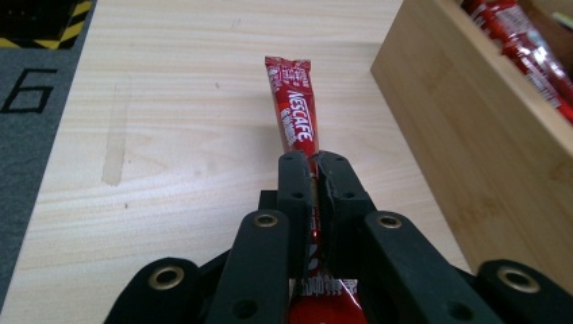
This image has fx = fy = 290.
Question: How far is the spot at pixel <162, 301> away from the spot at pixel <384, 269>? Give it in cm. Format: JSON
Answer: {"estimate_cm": 4.3}

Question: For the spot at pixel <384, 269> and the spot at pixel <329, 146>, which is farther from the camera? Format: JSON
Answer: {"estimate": "spot at pixel <329, 146>"}

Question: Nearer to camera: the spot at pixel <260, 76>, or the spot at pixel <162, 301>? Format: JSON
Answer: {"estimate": "spot at pixel <162, 301>"}

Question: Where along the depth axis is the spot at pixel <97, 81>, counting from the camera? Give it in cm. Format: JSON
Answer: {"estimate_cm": 18.8}

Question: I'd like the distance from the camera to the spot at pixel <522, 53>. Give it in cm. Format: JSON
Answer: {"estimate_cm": 16.0}

